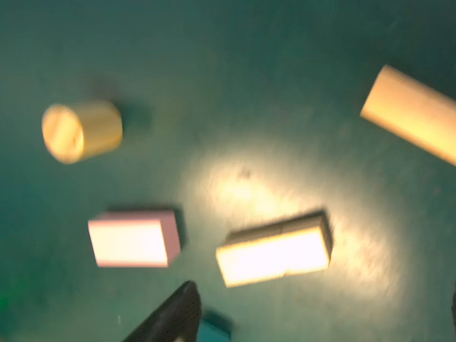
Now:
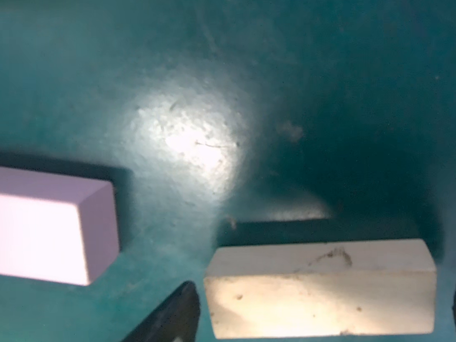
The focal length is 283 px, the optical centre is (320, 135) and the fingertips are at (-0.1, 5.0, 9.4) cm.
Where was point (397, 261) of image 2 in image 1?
[304, 228]
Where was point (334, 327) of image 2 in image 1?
[280, 270]
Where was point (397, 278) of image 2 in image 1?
[302, 235]
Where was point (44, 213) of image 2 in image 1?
[146, 230]
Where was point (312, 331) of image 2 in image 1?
[270, 273]
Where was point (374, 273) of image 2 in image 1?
[292, 235]
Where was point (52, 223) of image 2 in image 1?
[150, 234]
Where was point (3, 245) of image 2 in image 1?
[131, 248]
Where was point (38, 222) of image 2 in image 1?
[145, 234]
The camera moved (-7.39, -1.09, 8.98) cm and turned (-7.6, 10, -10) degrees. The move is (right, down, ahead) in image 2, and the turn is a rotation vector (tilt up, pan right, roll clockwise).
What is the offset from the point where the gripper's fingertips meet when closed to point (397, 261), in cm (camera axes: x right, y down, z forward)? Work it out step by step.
In image 1: (304, 228)
Lens distortion: small
Without the rotation = (304, 228) rotated by (7.6, -10, 10) degrees = (242, 182)
Shift in x = 242 − 397 = -155 px
Pixels from centre = 242 − 320 = -78 px
Depth = (focal length × move right − pixels from centre × move ahead) / shift = (283 × (-7.39) − (-78) × 8.98) / (-155) = (-2091.37 − (-700.44)) / (-155) = -1390.93 / (-155) = 9.0 cm
Right of the camera ≈ 2.5 cm
Down from the camera ≈ 3.8 cm
From the fingertips = (right, down, depth) − fingertips = (2.5, 3.8, 9.0) − (-0.1, 5.0, 9.4) = (2.6, -1.2, -0.4) cm
Between the fingers? maybe
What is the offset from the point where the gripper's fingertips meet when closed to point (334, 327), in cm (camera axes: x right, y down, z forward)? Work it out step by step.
In image 1: (280, 270)
Lens distortion: small
Without the rotation = (280, 270) rotated by (7.6, -10, 10) degrees = (211, 219)
Shift in x = 211 − 334 = -123 px
Pixels from centre = 211 − 320 = -109 px
Depth = (focal length × move right − pixels from centre × move ahead) / shift = (283 × (-7.39) − (-109) × 8.98) / (-123) = (-2091.37 − (-978.82)) / (-123) = -1112.55 / (-123) = 9.0 cm
Right of the camera ≈ 0.4 cm
Down from the camera ≈ 5.8 cm
From the fingertips = (right, down, depth) − fingertips = (0.4, 5.8, 9.0) − (-0.1, 5.0, 9.4) = (0.5, 0.8, -0.4) cm
Between the fingers? yes
